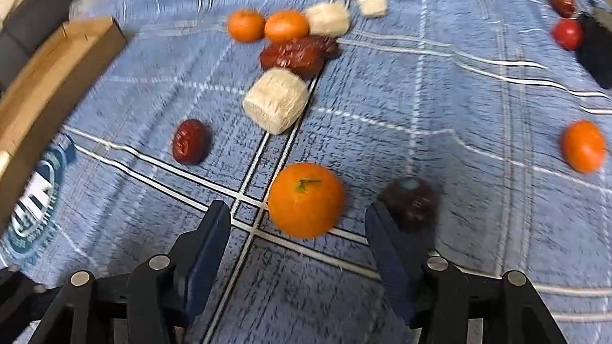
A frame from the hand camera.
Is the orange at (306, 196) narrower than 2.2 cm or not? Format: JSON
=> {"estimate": false}
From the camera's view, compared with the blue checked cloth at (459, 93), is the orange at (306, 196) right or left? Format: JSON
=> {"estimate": "left"}
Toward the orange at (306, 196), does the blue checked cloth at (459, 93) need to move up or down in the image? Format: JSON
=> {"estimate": "down"}
